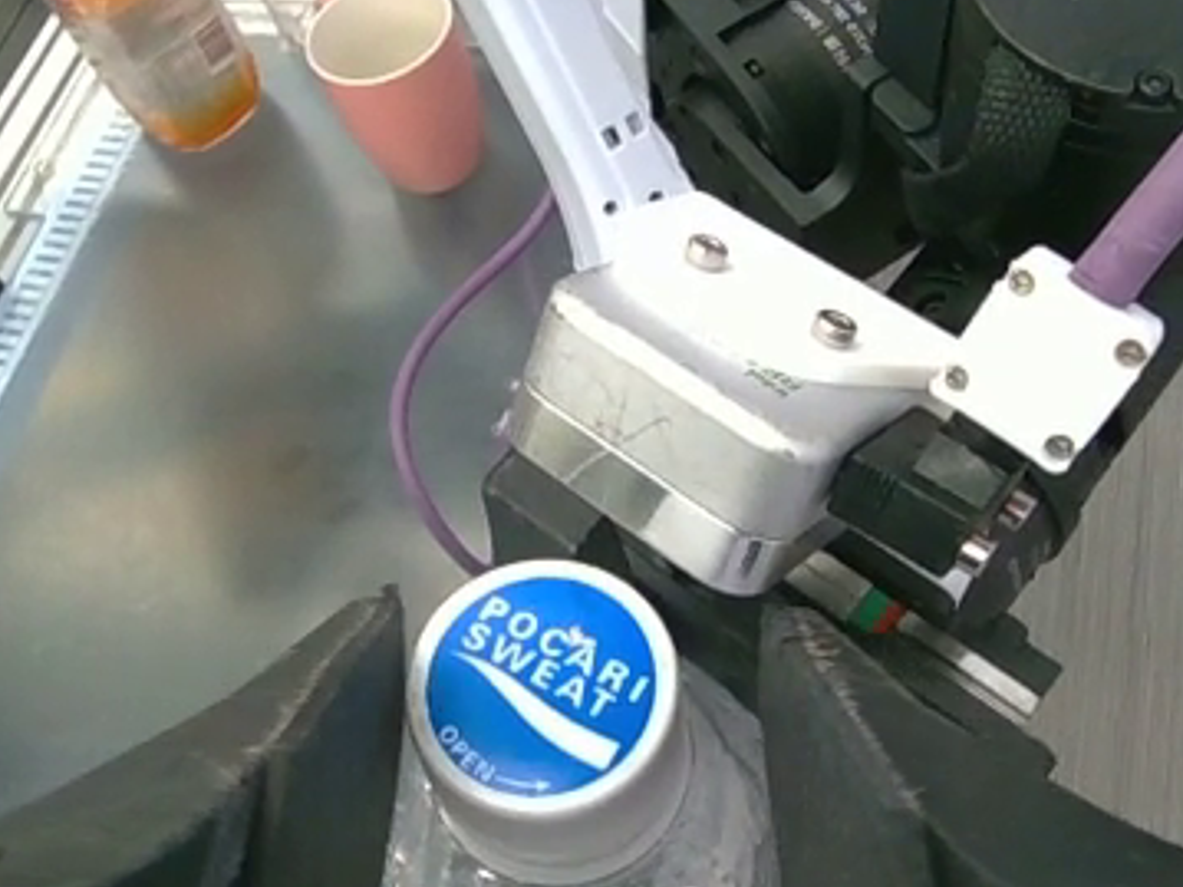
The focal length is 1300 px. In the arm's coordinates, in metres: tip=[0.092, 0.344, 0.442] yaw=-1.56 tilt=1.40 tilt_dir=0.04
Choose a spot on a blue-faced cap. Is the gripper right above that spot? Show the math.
Blue-faced cap: pixel (538, 684)
Where the gripper would land: (576, 629)
Error right in the picture ≈ -0.001 m
Error up in the picture ≈ -0.012 m
Picture right, in the arm's axes = (cos(yaw), sin(yaw)) = (cos(-1.56), sin(-1.56)) = (0.011, -1.000)
Picture up, in the arm's axes = (-sin(yaw), cos(yaw)) = (1.000, 0.011)
Move = error right × picture right + error up × picture up = -0.001 × (0.011, -1.000) + (-0.012) × (1.000, 0.011) = (-0.012, 0.001) m
Target = tip + move = (0.092, 0.344) + (-0.012, 0.001) = (0.080, 0.345) m
Length of the move = √((-0.012)² + 0.001²) = 0.012 m
Lined up (within 0.02 m)? 0.012 < 0.02, so yes
